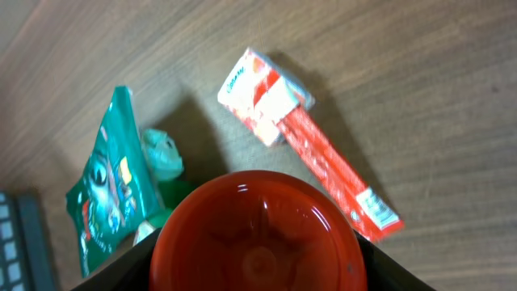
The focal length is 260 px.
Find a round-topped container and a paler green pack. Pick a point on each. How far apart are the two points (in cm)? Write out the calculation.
Round-topped container: pixel (257, 235), depth ≈ 8.1 cm
Paler green pack: pixel (111, 198), depth ≈ 28.0 cm
Offset in the image plane ≈ 15.8 cm
Depth offset = 28.0 - 8.1 = 19.9 cm
Distance = sqrt(offset in the image plane^2 + depth offset^2) = sqrt(15.8^2 + 19.9^2) = 25.4 cm
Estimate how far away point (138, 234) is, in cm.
24.7
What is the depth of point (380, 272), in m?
0.065
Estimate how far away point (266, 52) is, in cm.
24.9
